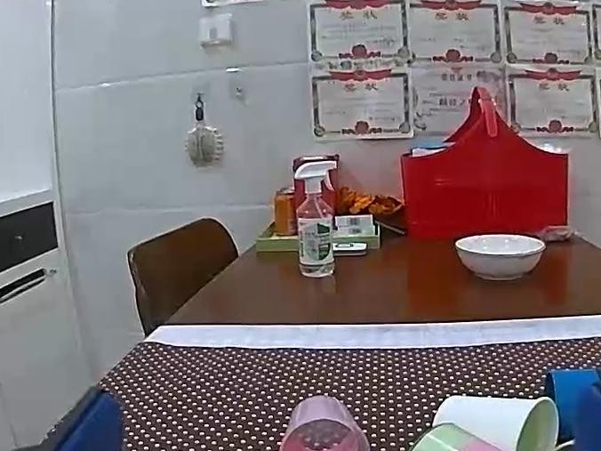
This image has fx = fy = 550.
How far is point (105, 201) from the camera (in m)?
1.607
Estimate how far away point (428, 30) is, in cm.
144.9
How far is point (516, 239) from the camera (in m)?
1.058
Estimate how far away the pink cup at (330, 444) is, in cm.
43.3
